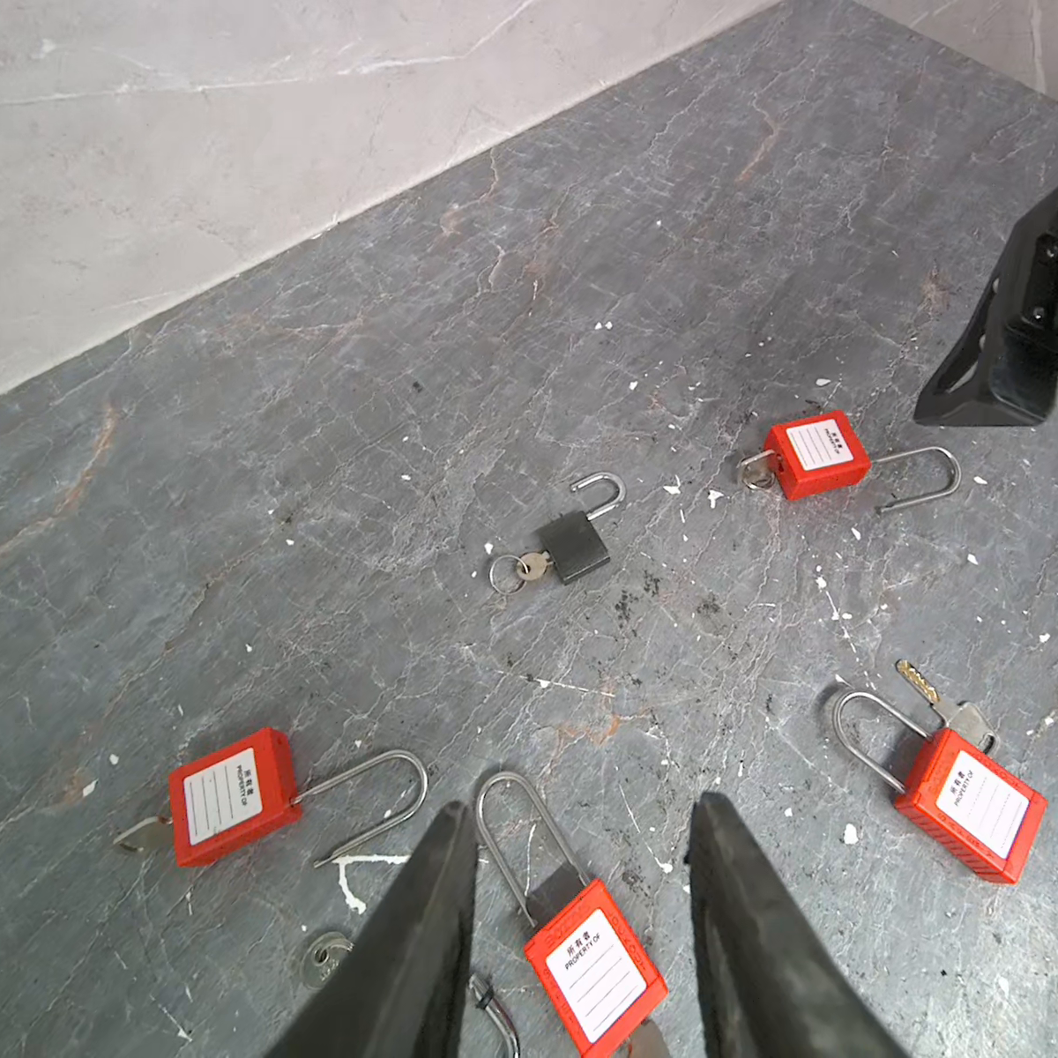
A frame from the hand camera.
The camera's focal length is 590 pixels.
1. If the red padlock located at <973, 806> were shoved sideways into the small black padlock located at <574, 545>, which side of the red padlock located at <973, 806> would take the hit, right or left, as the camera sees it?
left
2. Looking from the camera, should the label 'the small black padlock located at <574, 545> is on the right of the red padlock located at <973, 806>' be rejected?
yes
